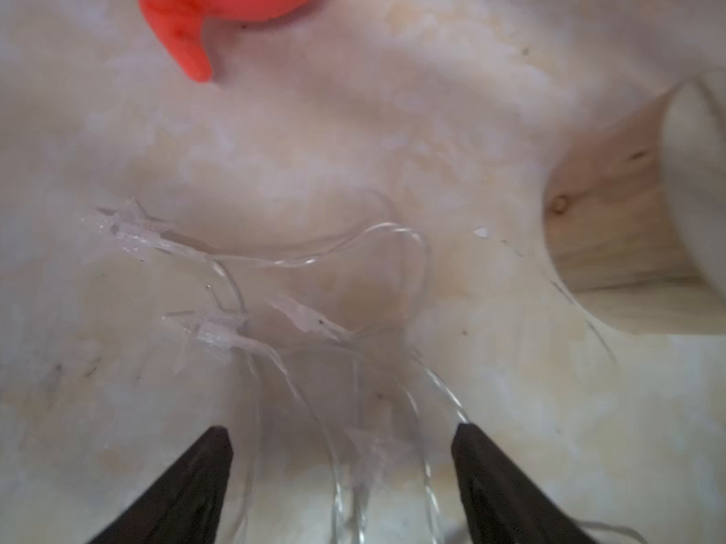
<question>From where this photo was taken, how far away is the spot at <485, 401> in cm?</question>
<answer>13.7cm</answer>
<question>From where this photo was taken, how far away is the spot at <179, 354> in cm?</question>
<answer>11.1cm</answer>
<question>From where this photo was taken, how far away is the spot at <491, 381> in cm?</question>
<answer>13.9cm</answer>
<question>From where this photo was taken, how far away is the spot at <455, 351> in cm?</question>
<answer>13.7cm</answer>
<question>From where this photo was taken, how far away is the spot at <191, 70> in cm?</question>
<answer>11.3cm</answer>
<question>From where this photo was taken, how far away is the spot at <613, 208> in cm?</question>
<answer>12.5cm</answer>
<question>how far away is the spot at <261, 519> from the camera in this shot
Measure in cm.</question>
<answer>10.9cm</answer>
<question>Report the point-to-point distance between the spot at <613, 208> and the spot at <191, 70>. Measure in cm.</question>
<answer>17.0cm</answer>
